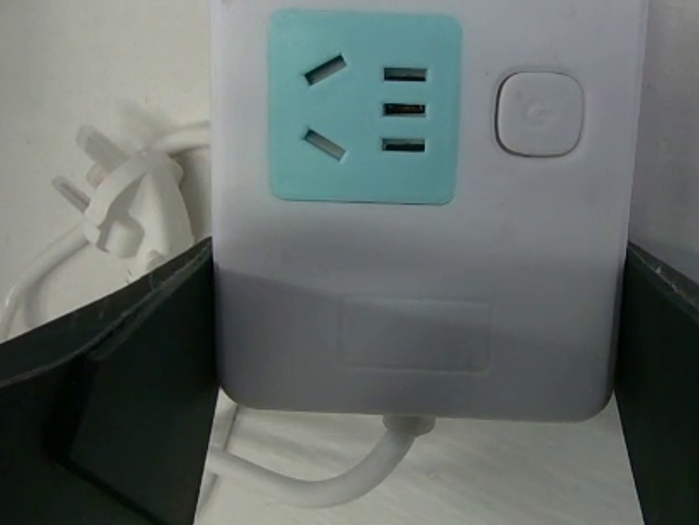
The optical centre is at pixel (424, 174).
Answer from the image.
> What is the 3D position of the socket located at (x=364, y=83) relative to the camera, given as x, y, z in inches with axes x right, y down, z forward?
(-0.4, -0.6, 4.6)
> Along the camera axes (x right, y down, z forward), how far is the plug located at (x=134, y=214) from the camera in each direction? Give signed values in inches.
(-3.4, 0.5, 7.7)
